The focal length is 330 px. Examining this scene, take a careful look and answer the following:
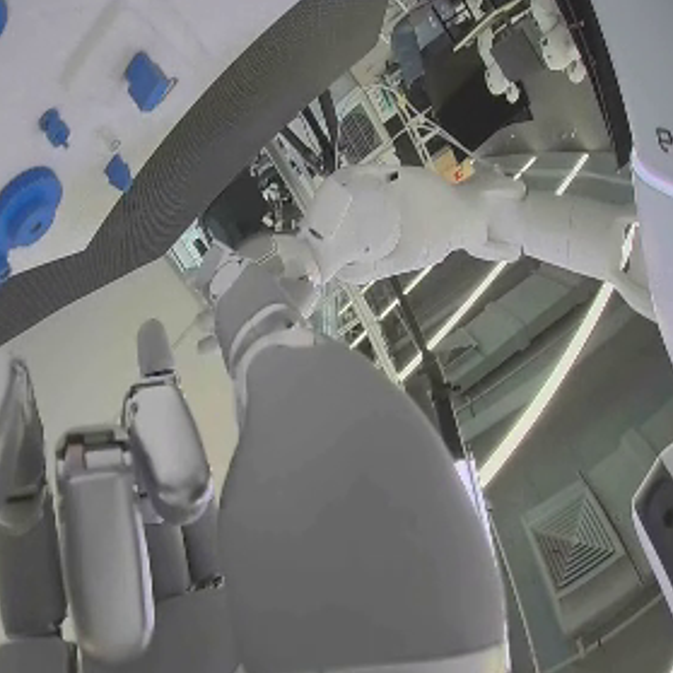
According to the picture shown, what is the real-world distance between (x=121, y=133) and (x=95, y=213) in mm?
110

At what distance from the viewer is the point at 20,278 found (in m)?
0.23

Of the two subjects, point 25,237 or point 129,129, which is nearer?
point 25,237

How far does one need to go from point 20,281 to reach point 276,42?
347mm

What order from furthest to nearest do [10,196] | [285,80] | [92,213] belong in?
[285,80] > [92,213] > [10,196]

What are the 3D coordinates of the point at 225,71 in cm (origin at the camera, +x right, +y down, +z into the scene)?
(-9.7, -22.1, 28.4)

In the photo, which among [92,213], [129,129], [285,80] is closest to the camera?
[129,129]

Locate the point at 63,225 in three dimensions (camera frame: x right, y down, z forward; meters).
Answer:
(-0.259, -0.100, 0.240)

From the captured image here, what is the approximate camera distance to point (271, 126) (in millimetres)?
579

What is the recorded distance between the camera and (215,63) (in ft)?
0.81

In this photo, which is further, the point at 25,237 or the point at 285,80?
the point at 285,80

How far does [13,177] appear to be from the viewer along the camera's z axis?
0.13 meters

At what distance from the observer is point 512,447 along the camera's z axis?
1820 mm

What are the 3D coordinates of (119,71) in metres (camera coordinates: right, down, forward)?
(-0.124, -0.143, 0.153)

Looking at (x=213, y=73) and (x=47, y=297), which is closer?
(x=213, y=73)

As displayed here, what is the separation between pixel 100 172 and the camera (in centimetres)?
23.2

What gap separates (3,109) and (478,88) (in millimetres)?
4206

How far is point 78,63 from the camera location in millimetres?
122

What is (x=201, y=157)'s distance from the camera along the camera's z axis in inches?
17.32

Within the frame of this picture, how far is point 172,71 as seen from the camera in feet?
0.66

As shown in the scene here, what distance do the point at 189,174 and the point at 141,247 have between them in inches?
7.20

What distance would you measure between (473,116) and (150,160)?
3.95 meters

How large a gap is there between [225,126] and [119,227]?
0.623ft
